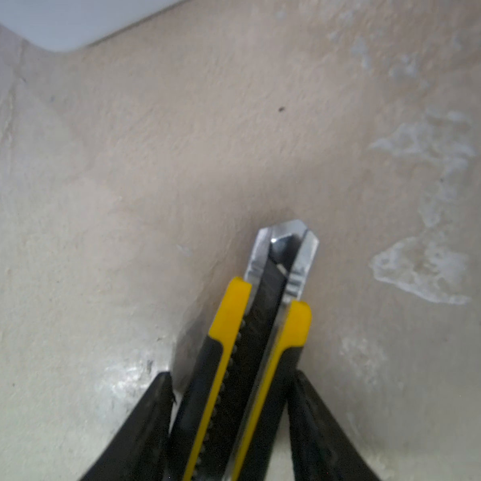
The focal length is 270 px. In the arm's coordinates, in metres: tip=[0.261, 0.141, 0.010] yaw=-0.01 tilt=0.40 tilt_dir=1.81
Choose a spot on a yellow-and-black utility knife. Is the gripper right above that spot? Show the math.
Yellow-and-black utility knife: at (250, 354)
Where the gripper would land: (227, 392)
Gap right in the image ≈ 0.008 m
Gap up in the image ≈ 0.015 m
Image right, in the arm's axes = (cos(yaw), sin(yaw)) = (cos(-0.01), sin(-0.01)) = (1.000, -0.010)
Image up, in the arm's axes = (-sin(yaw), cos(yaw)) = (0.010, 1.000)
Move = gap right × image right + gap up × image up = 0.008 × (1.000, -0.010) + 0.015 × (0.010, 1.000) = (0.008, 0.015) m
Goal = tip + move = (0.261, 0.141) + (0.008, 0.015) = (0.269, 0.156) m
Distance to move = √(0.008² + 0.015²) = 0.017 m
Lined up (within 0.02 m)? 0.017 < 0.02, so yes
